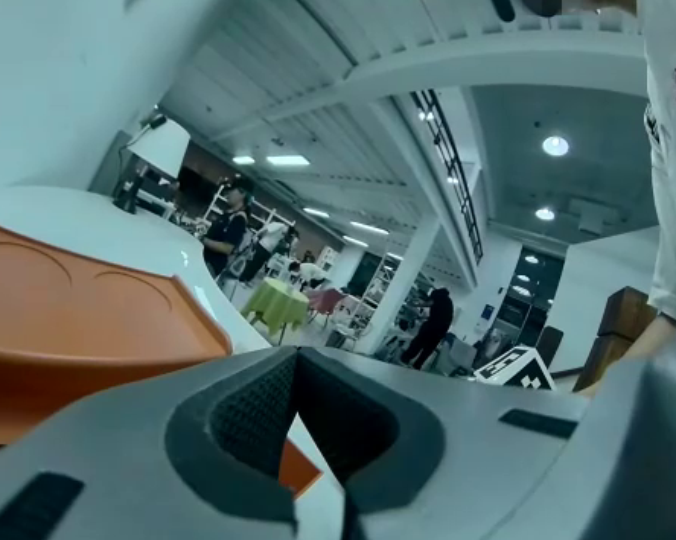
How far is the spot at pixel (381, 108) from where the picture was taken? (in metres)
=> Roughly 1.84 m.
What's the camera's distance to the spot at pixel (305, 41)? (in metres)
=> Roughly 1.26 m.
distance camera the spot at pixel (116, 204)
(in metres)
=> Roughly 0.55 m.
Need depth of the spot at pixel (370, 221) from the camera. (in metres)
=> Roughly 4.58 m.
